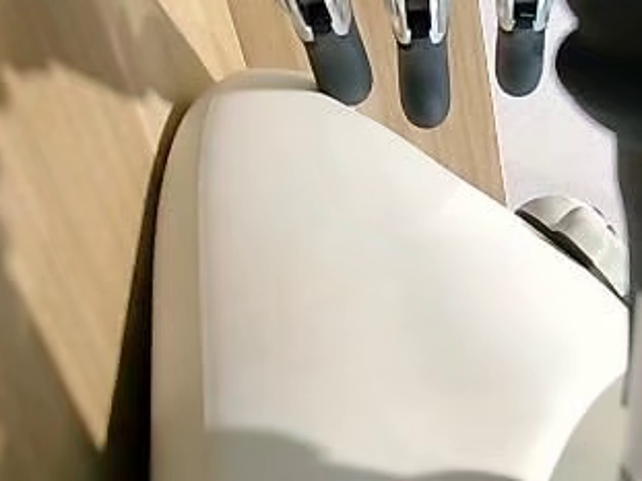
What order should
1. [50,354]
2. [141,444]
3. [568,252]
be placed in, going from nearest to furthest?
[50,354], [141,444], [568,252]

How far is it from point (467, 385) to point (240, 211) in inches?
1.77

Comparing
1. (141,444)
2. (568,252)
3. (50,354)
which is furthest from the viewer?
(568,252)

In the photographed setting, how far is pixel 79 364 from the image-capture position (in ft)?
0.22

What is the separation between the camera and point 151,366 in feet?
0.27

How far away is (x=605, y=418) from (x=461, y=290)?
2.7 centimetres

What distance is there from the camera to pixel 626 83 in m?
0.04

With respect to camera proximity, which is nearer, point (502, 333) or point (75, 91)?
point (75, 91)

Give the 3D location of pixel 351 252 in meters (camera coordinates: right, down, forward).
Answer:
(0.006, 0.002, 0.118)

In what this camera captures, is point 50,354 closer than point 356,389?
Yes

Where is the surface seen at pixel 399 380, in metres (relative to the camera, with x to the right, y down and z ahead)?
(0.012, 0.022, 0.098)

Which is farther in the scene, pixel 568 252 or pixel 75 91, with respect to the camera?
pixel 568 252

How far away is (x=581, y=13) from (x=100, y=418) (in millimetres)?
60

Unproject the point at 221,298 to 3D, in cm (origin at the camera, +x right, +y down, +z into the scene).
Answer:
(-1.3, 0.8, 9.3)

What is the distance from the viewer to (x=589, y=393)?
3.26 inches

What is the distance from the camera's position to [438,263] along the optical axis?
97mm

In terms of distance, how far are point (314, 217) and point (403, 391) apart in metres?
0.04

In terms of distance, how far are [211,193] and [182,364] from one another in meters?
0.03

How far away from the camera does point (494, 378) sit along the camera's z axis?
0.283ft

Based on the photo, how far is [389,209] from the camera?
10.5 cm

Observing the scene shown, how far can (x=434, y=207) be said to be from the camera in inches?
3.97

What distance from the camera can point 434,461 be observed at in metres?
0.08

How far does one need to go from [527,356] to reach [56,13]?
0.07m
